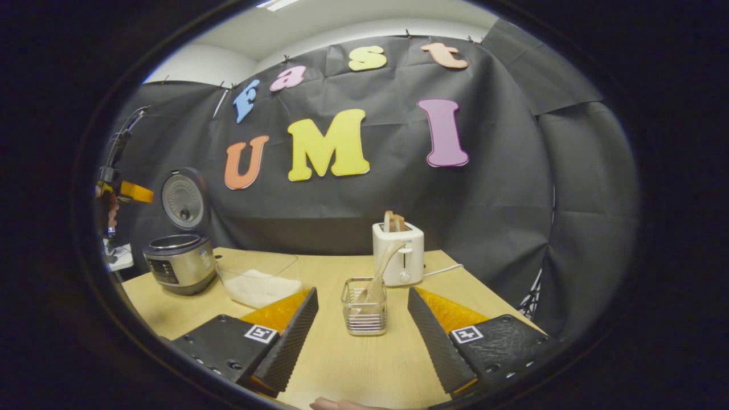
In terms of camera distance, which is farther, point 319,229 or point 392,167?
point 319,229

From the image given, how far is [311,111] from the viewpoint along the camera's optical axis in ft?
2.188

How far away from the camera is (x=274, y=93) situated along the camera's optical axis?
708 millimetres

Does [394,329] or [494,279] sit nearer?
[394,329]

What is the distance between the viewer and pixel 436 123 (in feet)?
1.764

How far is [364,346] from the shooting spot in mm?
252

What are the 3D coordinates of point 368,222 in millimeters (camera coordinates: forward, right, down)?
(694, 28, -1)

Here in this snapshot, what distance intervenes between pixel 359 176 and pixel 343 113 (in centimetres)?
31.3

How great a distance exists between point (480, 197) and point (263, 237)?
0.954m

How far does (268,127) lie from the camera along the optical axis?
74.1 centimetres

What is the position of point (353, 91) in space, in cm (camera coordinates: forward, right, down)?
(62.3, -3.3, -63.5)

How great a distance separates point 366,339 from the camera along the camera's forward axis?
27.3 cm

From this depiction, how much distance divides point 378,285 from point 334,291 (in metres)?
0.194

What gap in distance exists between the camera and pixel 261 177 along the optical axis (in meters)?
0.757

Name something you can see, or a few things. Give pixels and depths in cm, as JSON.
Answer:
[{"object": "spoon", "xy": [379, 276], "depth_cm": 33.8}, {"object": "rice tub", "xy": [259, 282], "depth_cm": 32.9}, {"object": "holder", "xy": [364, 313], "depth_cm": 28.5}]

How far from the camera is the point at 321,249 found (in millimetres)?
775

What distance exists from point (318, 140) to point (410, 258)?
0.603 m
